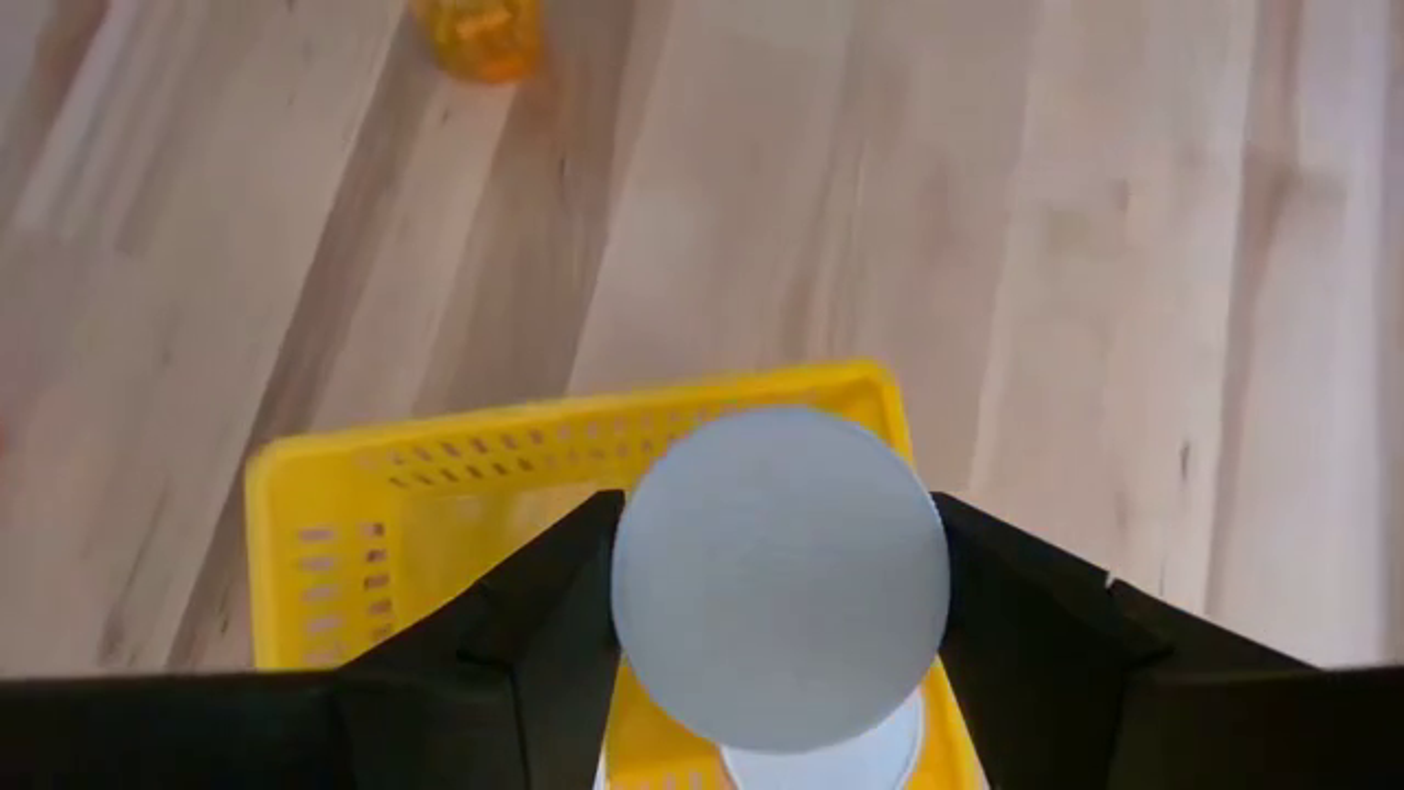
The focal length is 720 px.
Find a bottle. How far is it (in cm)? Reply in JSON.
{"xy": [490, 36], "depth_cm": 22.9}
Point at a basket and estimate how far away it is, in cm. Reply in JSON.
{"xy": [391, 505], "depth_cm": 20.3}
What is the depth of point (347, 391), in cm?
21.6
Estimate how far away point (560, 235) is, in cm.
23.3
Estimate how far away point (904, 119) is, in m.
0.256
